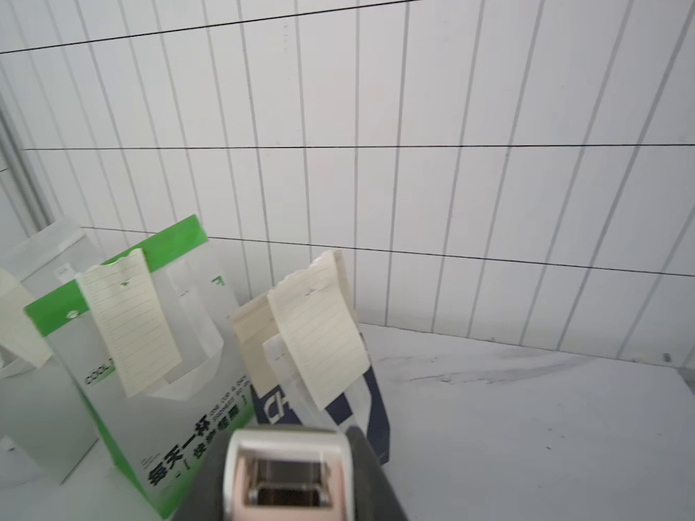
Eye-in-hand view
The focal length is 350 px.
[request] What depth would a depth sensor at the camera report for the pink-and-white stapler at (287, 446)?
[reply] Around 8.2 cm.
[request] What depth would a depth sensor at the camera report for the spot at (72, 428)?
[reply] Around 41.3 cm.
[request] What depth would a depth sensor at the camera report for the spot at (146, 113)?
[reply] Around 53.0 cm.
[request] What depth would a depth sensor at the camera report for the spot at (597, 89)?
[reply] Around 44.6 cm.
